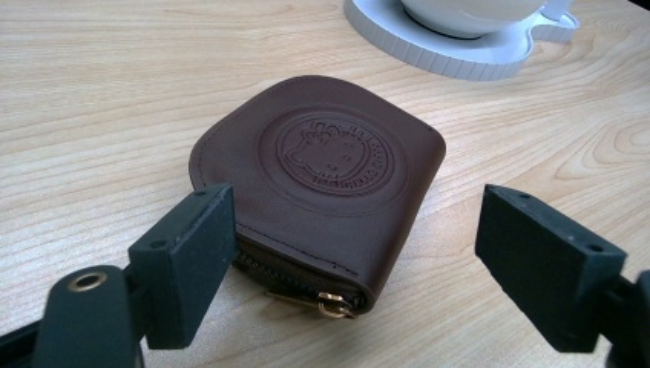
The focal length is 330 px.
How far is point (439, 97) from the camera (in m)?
0.23
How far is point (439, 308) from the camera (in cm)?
13.5
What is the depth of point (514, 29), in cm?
30.2
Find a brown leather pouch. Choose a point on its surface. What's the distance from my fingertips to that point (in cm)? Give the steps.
Where the fingertips would meet: at (353, 206), depth ≈ 11.4 cm
Brown leather pouch: at (325, 157), depth ≈ 13.4 cm
Ahead = object depth - fingertip depth = 13.4 - 11.4 = 2.0 cm
Right of the fingertips ≈ -0.9 cm
Down from the fingertips ≈ -1.8 cm
Distance = √(ahead² + right² + down²) = √(2.0² + (-0.9)² + (-1.8)²) = 2.8 cm
